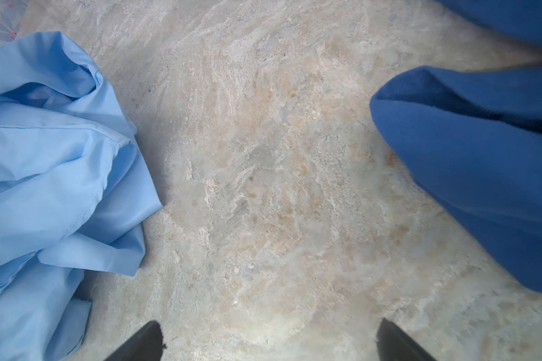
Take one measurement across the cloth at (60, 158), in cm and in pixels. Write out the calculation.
Real span ≈ 31.1 cm
Endpoints: (60, 33), (60, 360)
Span in the image = 360 − 33 = 327 px
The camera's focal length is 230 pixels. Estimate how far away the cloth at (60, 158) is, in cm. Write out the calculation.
Depth = focal length × real span ÷ span in the image = 230 × 31.1 ÷ 327 = 21.9 cm
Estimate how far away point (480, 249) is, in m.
0.17
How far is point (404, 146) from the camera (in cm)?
16.0
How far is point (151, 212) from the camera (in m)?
0.26
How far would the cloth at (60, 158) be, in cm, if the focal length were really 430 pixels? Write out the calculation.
Depth = focal length × real span ÷ span in the image = 430 × 31.1 ÷ 327 = 40.9 cm
